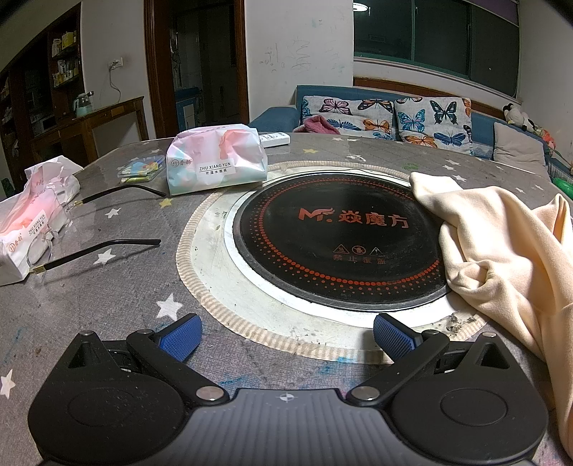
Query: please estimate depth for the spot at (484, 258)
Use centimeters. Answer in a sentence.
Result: Measured from the camera, the spot at (484, 258) is 17.2 cm away.
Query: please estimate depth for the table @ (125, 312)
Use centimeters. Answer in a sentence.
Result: Measured from the camera, the table @ (125, 312) is 15.7 cm away.
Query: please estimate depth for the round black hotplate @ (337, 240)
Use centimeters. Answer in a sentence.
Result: Measured from the camera, the round black hotplate @ (337, 240) is 22.7 cm away.
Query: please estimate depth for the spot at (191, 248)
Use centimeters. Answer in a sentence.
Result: Measured from the camera, the spot at (191, 248) is 21.6 cm away.
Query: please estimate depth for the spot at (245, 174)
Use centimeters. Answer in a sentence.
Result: Measured from the camera, the spot at (245, 174) is 29.1 cm away.
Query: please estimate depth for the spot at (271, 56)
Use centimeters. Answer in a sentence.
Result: Measured from the camera, the spot at (271, 56) is 151.0 cm away.
